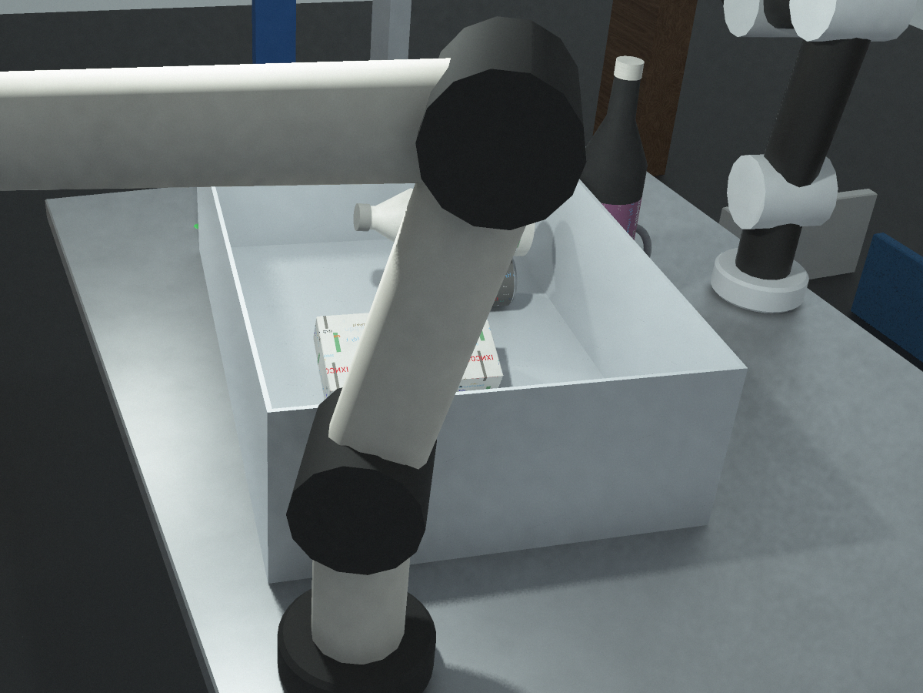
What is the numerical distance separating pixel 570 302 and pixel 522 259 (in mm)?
163

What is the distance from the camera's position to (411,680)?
82.6 centimetres

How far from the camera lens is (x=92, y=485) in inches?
96.47

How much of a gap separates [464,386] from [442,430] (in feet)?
0.862

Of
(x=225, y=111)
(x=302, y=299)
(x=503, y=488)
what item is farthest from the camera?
(x=302, y=299)

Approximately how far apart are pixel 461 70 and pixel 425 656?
0.443 meters

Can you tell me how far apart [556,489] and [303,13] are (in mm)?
4975

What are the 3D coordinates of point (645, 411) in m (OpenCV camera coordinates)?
(0.153, 0.054, 0.956)

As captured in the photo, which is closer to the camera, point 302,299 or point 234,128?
point 234,128

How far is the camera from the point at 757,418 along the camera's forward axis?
1.207 meters

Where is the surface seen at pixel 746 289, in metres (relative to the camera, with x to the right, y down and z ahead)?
(0.345, -0.068, 1.395)

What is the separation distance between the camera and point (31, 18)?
5.144 m

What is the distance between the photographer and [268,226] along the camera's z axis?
142.8 centimetres

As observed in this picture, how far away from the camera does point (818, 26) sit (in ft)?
3.952

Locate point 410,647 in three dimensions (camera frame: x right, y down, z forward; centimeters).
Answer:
(-3.8, 22.1, 84.6)

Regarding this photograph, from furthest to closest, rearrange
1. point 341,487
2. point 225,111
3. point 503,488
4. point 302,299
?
point 302,299 > point 503,488 > point 341,487 > point 225,111

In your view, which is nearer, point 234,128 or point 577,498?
point 234,128

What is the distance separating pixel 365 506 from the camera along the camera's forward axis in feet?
2.405

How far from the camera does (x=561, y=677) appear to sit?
87.9 cm

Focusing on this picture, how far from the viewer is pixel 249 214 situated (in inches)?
55.62

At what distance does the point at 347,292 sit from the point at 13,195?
2.610 meters

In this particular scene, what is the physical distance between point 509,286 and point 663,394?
0.400 m

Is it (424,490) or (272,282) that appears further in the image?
(272,282)
